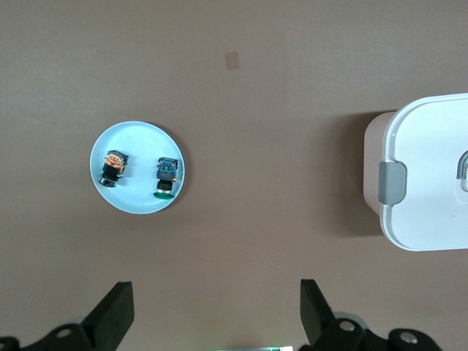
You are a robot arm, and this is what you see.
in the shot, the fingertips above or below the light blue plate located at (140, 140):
below
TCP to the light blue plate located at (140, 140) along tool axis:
15.6 in
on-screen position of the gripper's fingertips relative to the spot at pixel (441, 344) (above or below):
above
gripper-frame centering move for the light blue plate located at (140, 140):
left 7.0 in, up 4.0 in
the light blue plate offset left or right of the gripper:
left 7.0 in
